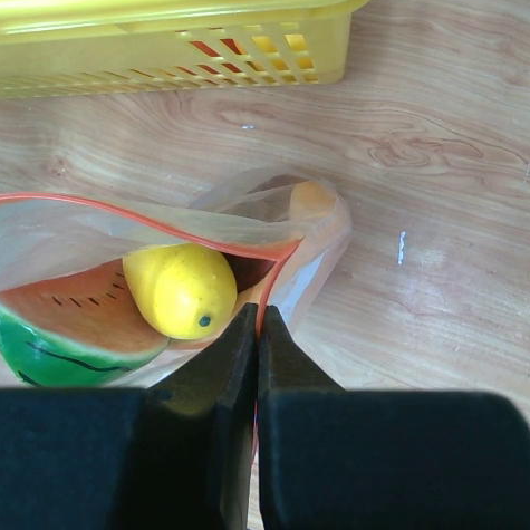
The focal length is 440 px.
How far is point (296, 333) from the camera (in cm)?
36.9
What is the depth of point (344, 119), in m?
0.336
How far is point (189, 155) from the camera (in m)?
0.368
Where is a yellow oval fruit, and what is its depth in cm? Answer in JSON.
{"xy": [182, 289], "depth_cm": 25.0}
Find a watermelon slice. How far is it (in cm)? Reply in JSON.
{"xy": [66, 329], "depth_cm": 23.9}
